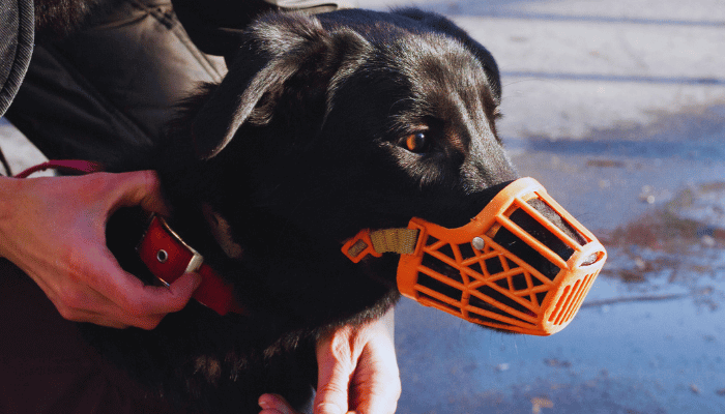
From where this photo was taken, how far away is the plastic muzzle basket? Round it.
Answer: 52cm
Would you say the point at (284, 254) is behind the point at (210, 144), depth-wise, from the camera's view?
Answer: yep
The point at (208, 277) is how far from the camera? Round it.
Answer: 57cm
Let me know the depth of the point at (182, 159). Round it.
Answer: 58cm
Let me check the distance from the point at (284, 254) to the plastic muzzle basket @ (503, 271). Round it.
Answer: 15cm
